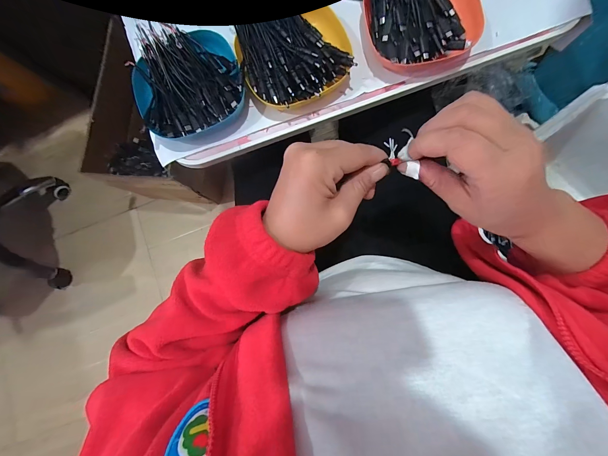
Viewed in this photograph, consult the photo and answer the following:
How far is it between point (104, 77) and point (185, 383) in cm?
75.9

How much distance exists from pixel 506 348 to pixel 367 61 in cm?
35.6

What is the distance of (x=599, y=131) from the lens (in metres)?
0.509

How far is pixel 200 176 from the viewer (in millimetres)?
743

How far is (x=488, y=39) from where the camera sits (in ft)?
1.139

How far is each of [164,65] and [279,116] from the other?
0.525 feet

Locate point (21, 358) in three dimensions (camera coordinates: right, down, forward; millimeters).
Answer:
(-1000, 462, 951)

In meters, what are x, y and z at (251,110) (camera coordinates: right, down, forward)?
(-0.071, -0.159, 0.363)

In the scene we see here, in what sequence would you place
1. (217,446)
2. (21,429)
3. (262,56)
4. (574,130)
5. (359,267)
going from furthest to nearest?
1. (21,429)
2. (574,130)
3. (262,56)
4. (359,267)
5. (217,446)

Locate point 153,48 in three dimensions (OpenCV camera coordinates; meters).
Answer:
(-0.193, -0.231, 0.345)

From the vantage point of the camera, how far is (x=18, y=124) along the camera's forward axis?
102.6cm

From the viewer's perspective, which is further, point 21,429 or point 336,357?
point 21,429

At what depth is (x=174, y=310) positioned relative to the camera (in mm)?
239

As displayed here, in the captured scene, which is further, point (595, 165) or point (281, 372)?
point (595, 165)

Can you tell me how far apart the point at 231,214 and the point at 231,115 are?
176 millimetres

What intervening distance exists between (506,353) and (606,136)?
598 millimetres

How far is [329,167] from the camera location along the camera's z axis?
7.19 inches

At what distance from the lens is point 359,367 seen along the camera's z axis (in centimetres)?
18.6

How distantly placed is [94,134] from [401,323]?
77.5 cm

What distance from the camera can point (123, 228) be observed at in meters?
0.979

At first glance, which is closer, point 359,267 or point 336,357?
point 336,357

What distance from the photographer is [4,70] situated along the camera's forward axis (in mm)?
933

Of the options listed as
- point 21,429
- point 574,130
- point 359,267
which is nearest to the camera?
point 359,267
